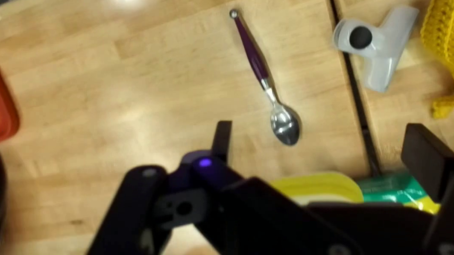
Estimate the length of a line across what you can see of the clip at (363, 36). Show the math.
Actual span: about 7.0 cm
Opposite edges: (337, 25), (402, 52)
Apparent span = sqrt((402 - 337)^2 + (52 - 25)^2) = 70 px
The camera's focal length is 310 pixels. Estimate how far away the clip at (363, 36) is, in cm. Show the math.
Depth = focal length * actual span / apparent span = 310 * 7.0 / 70 = 31.0 cm
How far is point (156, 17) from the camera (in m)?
0.382
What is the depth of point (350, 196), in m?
0.258
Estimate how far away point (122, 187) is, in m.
0.099
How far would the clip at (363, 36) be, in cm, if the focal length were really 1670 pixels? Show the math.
Depth = focal length * actual span / apparent span = 1670 * 7.0 / 70 = 167.0 cm
